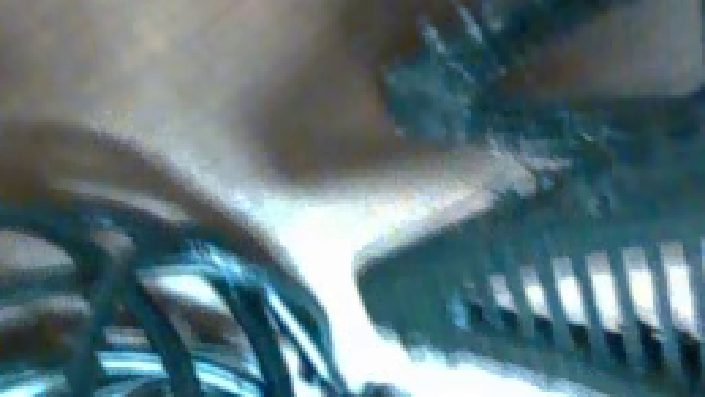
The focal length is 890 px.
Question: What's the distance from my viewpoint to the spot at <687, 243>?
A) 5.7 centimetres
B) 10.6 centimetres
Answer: B) 10.6 centimetres

